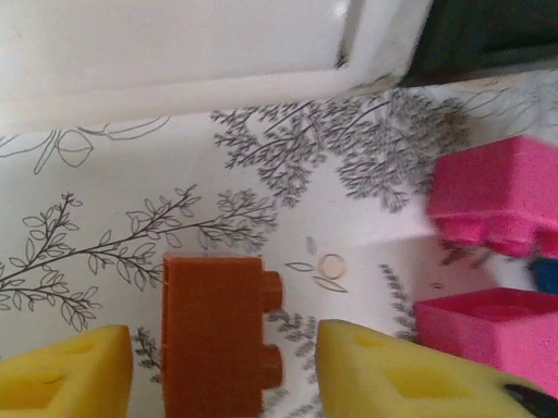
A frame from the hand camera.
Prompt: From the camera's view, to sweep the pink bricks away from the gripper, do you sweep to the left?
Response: No

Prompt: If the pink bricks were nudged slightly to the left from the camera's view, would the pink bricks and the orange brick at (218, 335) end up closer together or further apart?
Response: Closer together

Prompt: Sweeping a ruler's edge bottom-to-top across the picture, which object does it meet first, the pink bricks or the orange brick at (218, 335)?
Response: The orange brick

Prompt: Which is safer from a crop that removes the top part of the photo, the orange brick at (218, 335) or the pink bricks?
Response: The orange brick

